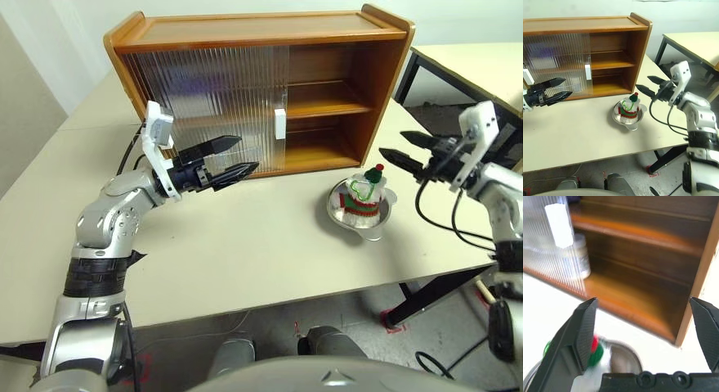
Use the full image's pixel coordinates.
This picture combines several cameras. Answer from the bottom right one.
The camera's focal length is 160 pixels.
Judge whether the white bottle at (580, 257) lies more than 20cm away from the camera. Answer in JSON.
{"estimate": true}
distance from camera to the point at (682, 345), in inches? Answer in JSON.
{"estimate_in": 10.8}
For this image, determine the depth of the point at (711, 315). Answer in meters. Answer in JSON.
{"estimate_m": 0.082}
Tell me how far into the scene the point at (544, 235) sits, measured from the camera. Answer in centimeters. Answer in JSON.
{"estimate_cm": 31.7}
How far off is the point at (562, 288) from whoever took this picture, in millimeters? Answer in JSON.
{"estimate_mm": 405}
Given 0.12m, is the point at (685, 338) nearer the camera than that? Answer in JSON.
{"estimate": false}
